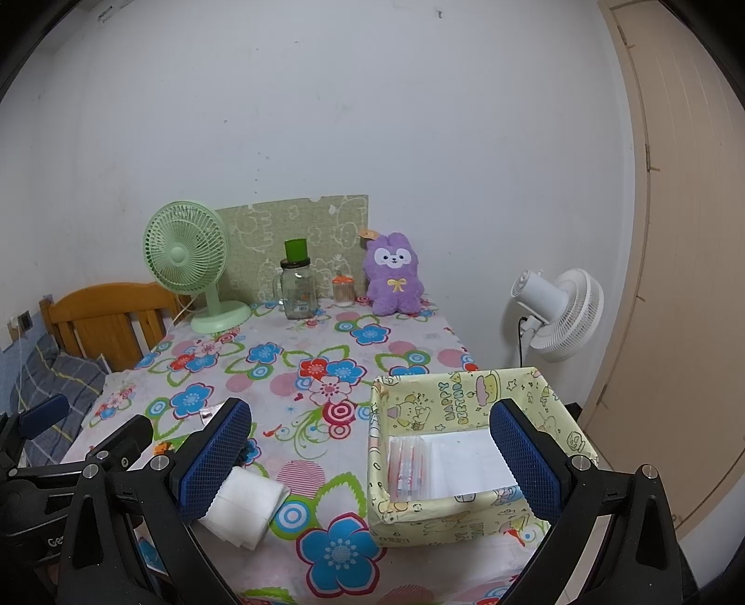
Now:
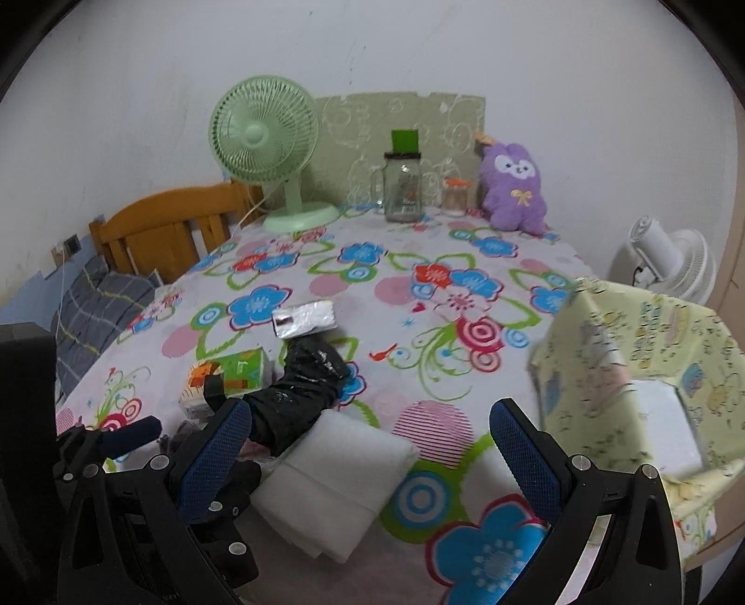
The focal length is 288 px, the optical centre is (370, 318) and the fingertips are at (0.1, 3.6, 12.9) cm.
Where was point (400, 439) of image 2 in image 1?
[279, 483]
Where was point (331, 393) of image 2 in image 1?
[239, 458]
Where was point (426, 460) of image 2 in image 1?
[295, 494]
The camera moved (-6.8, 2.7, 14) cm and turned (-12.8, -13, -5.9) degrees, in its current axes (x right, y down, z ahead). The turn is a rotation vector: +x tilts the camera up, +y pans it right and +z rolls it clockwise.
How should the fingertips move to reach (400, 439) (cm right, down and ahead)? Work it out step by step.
Same point in image 1: (279, 483)
Lens distortion: too large to triangulate
Depth by eye: about 16.6 cm
Right of the camera: about 1.9 cm
Down from the camera: about 7.5 cm
From the fingertips = (right, down, depth) - fingertips = (1.9, 7.5, 16.6) - (0.1, 3.6, 12.9) = (1.8, 3.9, 3.7) cm
Would the fingertips close on that exact spot? no
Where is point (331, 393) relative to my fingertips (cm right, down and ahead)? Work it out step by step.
Same point in image 1: (239, 458)
Lens distortion: too large to triangulate
Depth by eye: about 20.3 cm
Right of the camera = (x - centre x) * depth / focal length = (331 - 370) * 20.3 / 288 = -2.7 cm
Down from the camera = (y - centre y) * depth / focal length = (393 - 318) * 20.3 / 288 = 5.3 cm
From the fingertips = (right, down, depth) - fingertips = (-2.7, 5.3, 20.3) - (0.1, 3.6, 12.9) = (-2.8, 1.7, 7.4) cm
Would the fingertips close on that exact spot? no
